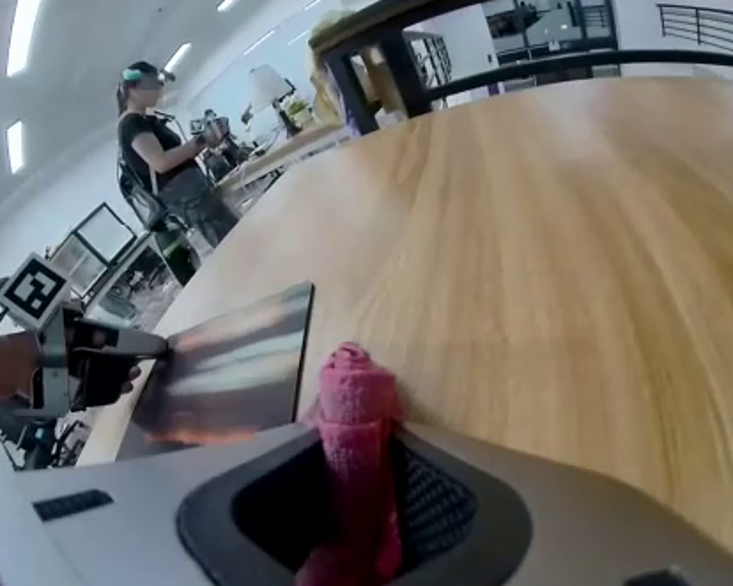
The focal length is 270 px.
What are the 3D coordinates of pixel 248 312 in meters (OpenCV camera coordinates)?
(-0.121, 0.020, 0.259)

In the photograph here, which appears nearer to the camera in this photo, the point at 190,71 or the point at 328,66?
the point at 328,66

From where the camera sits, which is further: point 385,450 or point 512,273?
point 512,273

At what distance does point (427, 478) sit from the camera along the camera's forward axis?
0.234 ft

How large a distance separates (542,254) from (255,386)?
223 millimetres

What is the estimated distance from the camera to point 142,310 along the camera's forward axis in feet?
9.919

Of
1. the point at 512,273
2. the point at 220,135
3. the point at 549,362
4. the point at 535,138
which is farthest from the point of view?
the point at 220,135

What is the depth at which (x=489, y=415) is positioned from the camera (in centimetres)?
11.2

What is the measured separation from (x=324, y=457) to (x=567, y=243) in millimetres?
188

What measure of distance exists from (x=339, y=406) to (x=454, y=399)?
6.8cm

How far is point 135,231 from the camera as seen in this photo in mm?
1996

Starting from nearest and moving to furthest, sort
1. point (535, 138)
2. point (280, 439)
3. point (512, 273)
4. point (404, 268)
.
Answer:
1. point (280, 439)
2. point (512, 273)
3. point (404, 268)
4. point (535, 138)

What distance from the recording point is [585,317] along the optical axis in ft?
0.388

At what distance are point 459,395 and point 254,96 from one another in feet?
4.772

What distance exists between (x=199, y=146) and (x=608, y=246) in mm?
1526

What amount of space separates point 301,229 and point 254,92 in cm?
117.6

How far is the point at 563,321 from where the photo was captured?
123mm

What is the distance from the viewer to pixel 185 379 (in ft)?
0.760

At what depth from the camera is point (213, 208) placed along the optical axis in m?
1.259

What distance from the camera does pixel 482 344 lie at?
13.7 centimetres

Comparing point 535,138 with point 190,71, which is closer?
point 535,138

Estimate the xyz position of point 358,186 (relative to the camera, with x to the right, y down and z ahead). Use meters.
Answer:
(-0.011, -0.150, 0.360)

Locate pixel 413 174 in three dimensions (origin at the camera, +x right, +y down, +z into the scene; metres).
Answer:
(0.059, -0.148, 0.313)
